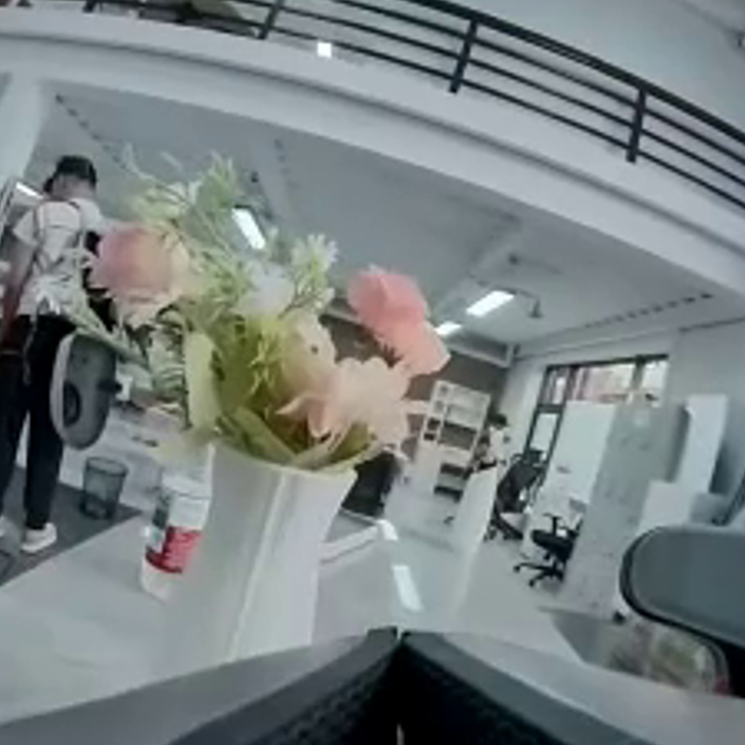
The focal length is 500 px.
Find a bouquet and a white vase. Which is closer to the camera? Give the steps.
Bouquet: pixel (226, 329), depth ≈ 20.6 cm
White vase: pixel (246, 597), depth ≈ 23.7 cm
Comparison: 20.6 < 23.7
Closer: bouquet
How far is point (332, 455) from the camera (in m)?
0.245
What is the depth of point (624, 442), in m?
4.099
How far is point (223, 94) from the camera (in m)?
2.676
